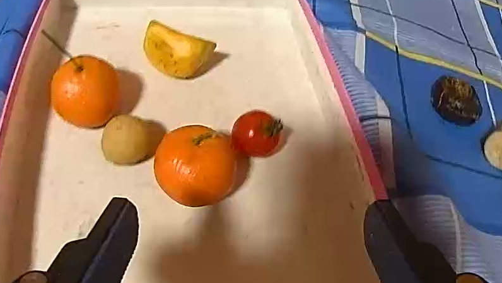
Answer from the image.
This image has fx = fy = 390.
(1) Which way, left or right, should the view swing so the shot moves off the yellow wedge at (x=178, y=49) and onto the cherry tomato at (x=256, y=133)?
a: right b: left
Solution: a: right
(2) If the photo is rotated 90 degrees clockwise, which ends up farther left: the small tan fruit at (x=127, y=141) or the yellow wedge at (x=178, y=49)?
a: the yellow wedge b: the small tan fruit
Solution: b: the small tan fruit
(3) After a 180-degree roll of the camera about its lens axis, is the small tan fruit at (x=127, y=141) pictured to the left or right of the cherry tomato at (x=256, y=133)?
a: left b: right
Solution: b: right
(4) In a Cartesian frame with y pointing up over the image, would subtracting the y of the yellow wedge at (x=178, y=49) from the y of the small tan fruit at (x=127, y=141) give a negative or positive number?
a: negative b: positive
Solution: a: negative
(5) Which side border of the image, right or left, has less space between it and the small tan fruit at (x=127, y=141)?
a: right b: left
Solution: b: left
